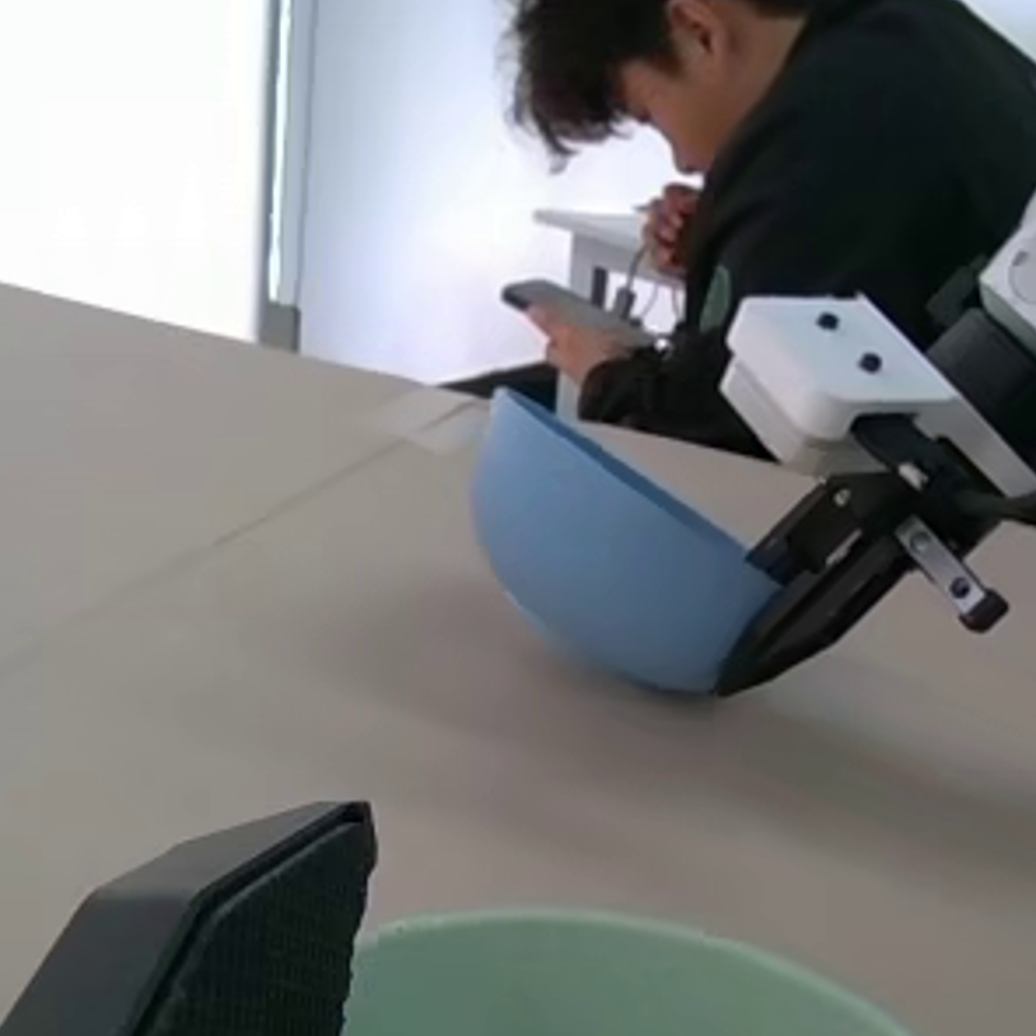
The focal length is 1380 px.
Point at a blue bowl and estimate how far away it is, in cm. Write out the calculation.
Pixel: (624, 575)
Edge pixels: (477, 475), (729, 647)
Span in pixels = √((729 - 477)² + (647 - 475)²) = 305 px
Actual span ≈ 10.0 cm
Depth = focal length × actual span / span in pixels = 1380 × 10.0 / 305 = 45.2 cm
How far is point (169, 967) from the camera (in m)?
0.070
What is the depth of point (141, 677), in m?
0.419
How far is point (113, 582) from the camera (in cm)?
47.8
